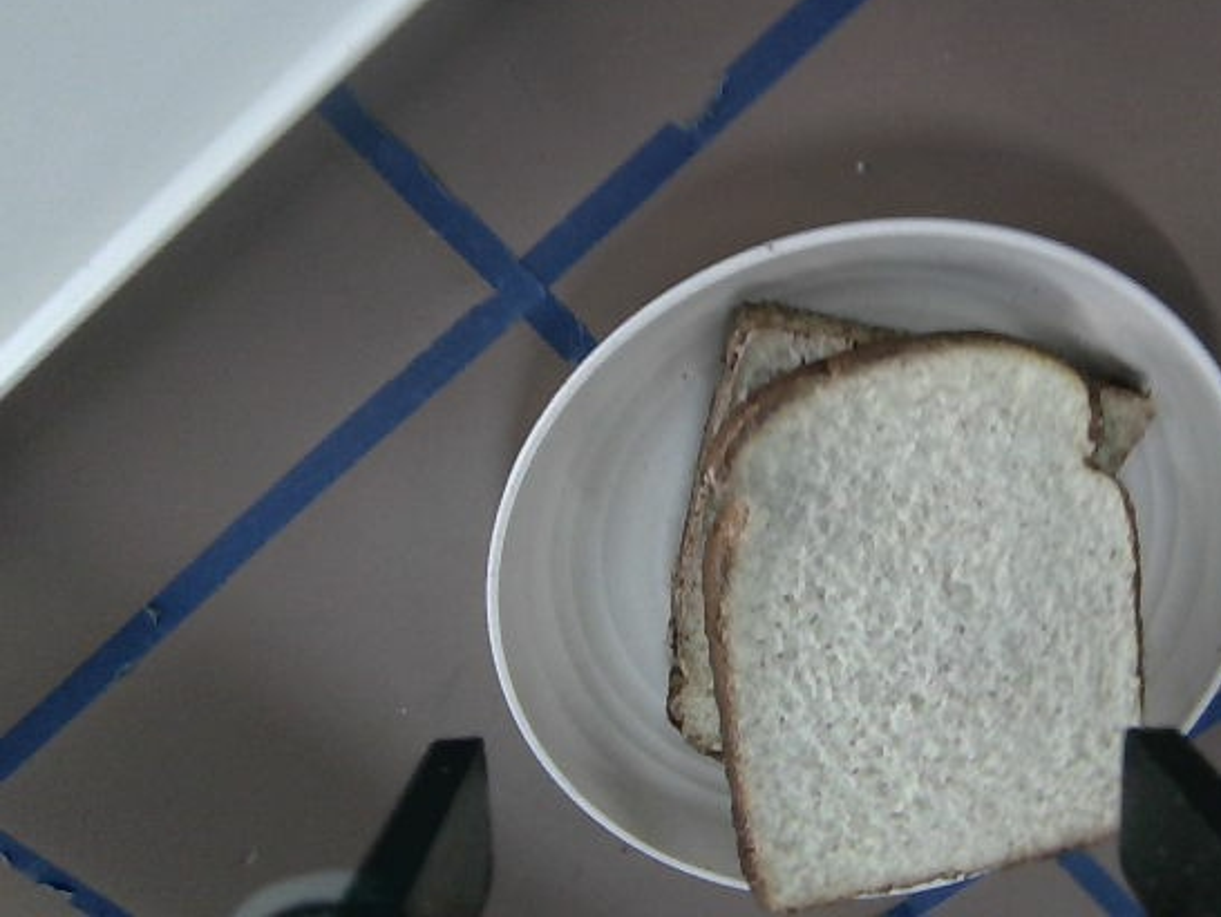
* **the bread at (922, 553) est. width:** 0.101 m
* **the plate at (593, 502) depth value:** 0.264 m
